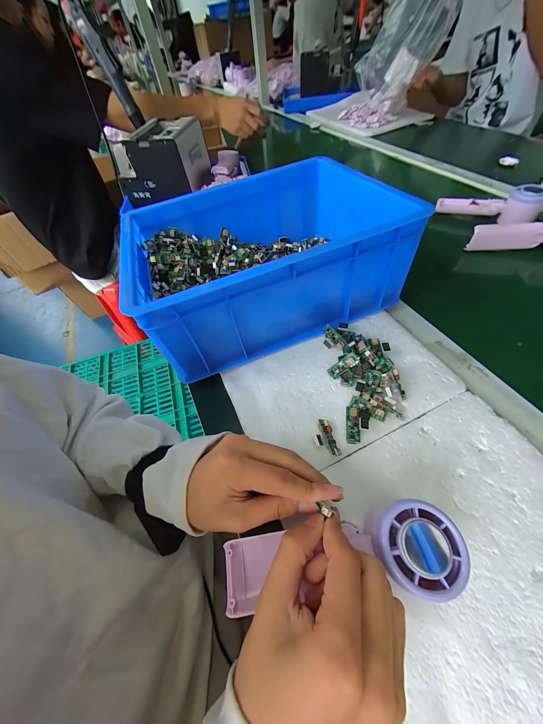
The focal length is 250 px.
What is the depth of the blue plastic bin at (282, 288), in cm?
36.0
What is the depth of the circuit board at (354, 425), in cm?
26.6
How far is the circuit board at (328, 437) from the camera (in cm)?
26.2
